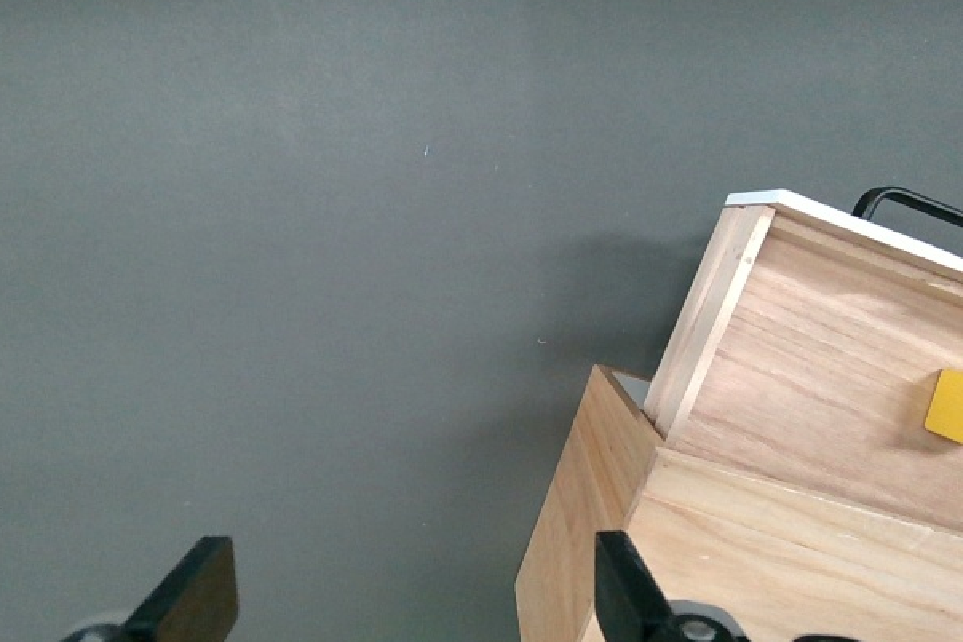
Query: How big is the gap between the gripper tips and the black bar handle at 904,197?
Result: 44.1 cm.
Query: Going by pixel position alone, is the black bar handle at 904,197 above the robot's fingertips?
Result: Yes.
